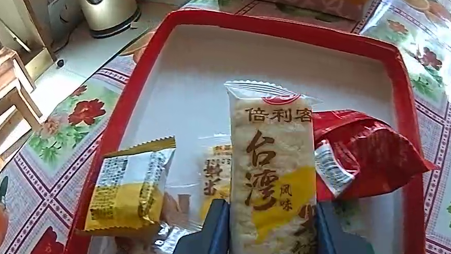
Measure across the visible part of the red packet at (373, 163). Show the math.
True size ≈ 4.5 cm
Edge pixels: (371, 116), (376, 195)
Apparent size = √((376 - 371)² + (195 - 116)²) = 79 px
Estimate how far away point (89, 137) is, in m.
0.225
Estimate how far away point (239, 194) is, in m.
0.115
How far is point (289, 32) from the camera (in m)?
0.258
